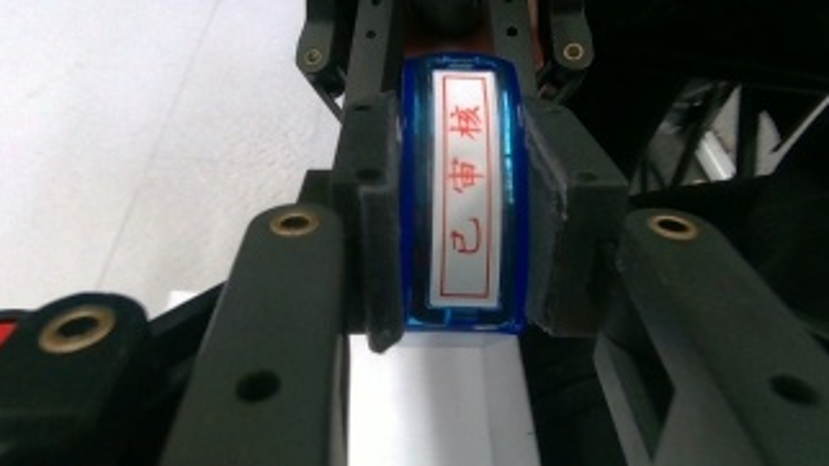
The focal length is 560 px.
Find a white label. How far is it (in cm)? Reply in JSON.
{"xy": [464, 258], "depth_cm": 10.3}
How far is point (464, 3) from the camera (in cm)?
18.9
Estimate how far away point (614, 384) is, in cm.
8.3
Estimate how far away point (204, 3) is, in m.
0.444
